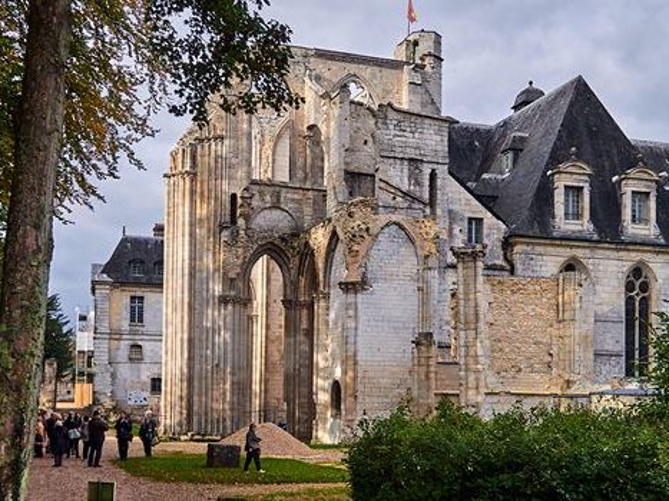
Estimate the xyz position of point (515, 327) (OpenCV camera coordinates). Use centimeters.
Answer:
(560, 238, 3328)

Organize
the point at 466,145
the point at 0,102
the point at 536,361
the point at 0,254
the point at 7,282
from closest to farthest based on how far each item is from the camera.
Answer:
the point at 7,282, the point at 0,102, the point at 0,254, the point at 536,361, the point at 466,145

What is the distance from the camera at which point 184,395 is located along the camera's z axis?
1493 inches

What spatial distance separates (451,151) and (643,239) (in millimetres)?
8699

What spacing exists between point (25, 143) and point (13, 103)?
424 cm

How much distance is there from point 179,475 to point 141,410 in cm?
3614

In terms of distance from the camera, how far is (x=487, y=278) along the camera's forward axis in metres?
32.8

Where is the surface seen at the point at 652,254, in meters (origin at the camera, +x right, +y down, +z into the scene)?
(11.22, 0.13, 37.93)

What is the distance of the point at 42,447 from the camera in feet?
92.0

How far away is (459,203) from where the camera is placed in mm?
36726

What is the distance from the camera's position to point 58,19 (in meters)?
9.58

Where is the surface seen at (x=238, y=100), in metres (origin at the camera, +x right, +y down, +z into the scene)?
(-1.18, -1.84, 13.14)

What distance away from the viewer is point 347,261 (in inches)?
1255

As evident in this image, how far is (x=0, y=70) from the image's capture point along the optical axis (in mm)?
13631

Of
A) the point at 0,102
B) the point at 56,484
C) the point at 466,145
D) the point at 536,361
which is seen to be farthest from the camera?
the point at 466,145

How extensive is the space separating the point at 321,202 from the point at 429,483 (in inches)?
1098

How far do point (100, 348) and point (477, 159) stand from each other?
1019 inches

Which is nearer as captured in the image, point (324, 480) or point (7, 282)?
point (7, 282)

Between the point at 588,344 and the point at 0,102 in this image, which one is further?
the point at 588,344

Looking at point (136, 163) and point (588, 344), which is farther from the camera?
point (588, 344)

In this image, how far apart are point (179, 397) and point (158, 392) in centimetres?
2254

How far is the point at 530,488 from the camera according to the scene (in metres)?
9.55

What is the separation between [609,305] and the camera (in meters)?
37.1
